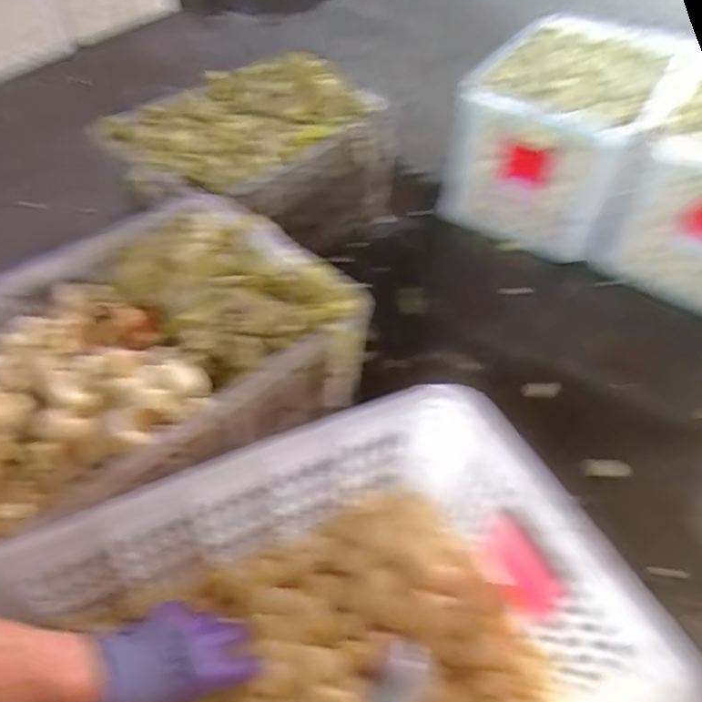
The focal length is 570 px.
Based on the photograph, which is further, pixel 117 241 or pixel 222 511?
pixel 117 241

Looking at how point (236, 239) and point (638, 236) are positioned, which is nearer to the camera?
point (236, 239)

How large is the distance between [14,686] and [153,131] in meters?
0.928

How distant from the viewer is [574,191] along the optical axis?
3.844 feet

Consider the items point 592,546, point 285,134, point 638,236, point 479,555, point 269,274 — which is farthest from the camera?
point 638,236

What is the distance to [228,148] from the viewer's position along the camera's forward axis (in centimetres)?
98.4

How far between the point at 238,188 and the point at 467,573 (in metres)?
0.668

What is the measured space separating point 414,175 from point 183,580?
3.743 ft

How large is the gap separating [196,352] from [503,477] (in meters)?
0.384

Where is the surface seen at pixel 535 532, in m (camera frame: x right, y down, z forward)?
(0.176, 0.173, 0.555)

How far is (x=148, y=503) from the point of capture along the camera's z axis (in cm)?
51.7

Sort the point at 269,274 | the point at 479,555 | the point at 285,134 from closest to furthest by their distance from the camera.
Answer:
the point at 479,555
the point at 269,274
the point at 285,134

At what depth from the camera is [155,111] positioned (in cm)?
107.3

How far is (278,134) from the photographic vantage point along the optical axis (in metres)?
1.038

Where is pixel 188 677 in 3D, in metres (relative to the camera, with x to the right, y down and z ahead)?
(-0.129, 0.259, 0.453)

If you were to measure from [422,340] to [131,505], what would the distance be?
0.685 m

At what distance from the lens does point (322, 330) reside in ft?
2.238

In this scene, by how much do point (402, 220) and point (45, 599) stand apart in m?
1.047

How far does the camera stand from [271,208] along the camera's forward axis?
1016mm

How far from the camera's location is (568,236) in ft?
4.062

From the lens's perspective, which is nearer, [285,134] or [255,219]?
[255,219]

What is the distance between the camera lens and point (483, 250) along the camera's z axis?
4.210 feet

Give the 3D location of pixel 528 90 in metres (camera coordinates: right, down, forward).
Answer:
(0.361, -0.532, 1.173)
